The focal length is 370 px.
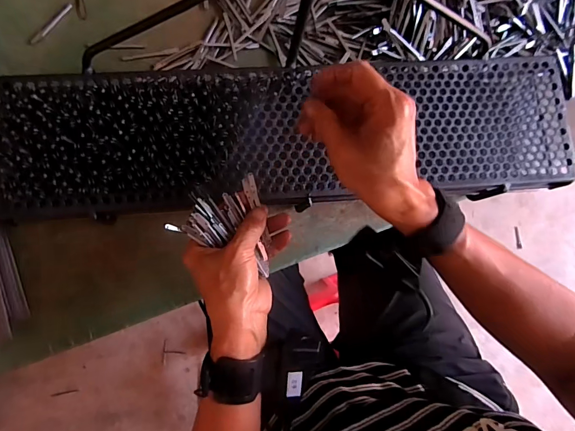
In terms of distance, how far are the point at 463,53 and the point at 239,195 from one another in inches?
13.69

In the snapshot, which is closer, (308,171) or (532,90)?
(308,171)

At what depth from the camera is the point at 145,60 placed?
446mm

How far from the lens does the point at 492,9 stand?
465 millimetres

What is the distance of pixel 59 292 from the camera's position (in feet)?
1.304

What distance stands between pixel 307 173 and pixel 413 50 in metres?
0.224

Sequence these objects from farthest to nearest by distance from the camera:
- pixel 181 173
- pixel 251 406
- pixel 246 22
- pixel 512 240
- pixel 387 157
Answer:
pixel 512 240 > pixel 246 22 > pixel 181 173 > pixel 251 406 > pixel 387 157

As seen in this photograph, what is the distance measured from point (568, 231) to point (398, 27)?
0.983 m

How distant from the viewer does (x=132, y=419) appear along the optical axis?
2.944ft

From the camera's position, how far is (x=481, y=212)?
1.072 m

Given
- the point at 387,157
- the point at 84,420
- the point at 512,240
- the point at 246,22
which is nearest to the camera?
the point at 387,157

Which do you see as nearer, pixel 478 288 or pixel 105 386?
pixel 478 288

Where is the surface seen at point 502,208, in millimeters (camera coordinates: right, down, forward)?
(619, -20, 1099)

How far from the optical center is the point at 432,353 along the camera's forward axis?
47.3 cm

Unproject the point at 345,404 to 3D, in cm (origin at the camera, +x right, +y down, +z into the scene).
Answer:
(5.9, 19.7, 38.3)

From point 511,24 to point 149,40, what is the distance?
45.6cm

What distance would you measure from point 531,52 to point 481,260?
34.6 centimetres

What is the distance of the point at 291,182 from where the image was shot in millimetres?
380

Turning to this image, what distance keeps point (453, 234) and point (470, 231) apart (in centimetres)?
2.1

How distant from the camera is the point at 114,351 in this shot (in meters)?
0.936

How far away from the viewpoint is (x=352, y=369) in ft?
1.409

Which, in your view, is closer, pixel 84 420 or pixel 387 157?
pixel 387 157

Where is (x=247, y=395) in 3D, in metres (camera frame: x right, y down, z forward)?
(-0.032, 0.143, 0.288)
